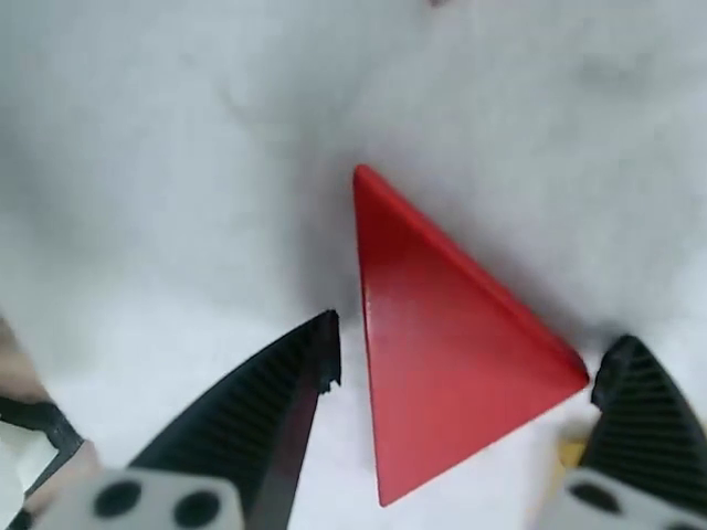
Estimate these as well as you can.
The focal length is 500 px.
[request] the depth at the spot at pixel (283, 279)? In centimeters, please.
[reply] Approx. 12.9 cm
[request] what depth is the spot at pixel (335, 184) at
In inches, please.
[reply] Approx. 4.6 in
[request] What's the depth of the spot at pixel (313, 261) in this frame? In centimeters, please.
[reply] Approx. 12.6 cm
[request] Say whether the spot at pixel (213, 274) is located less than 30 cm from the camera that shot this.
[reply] Yes
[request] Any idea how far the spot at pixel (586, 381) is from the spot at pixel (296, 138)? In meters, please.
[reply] Approx. 0.096 m
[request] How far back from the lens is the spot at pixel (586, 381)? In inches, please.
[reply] Approx. 5.2 in
